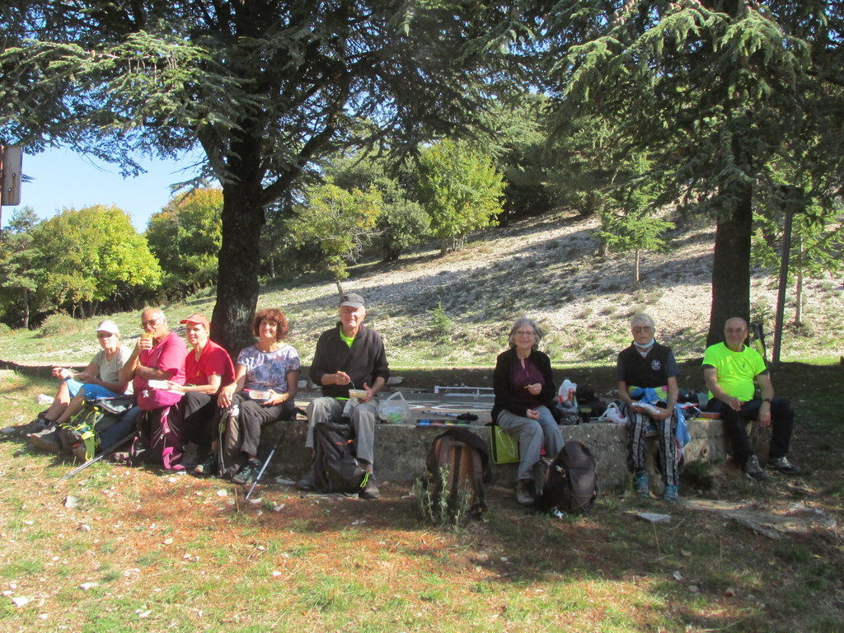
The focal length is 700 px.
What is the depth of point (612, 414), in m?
5.80
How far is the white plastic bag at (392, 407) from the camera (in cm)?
583.2
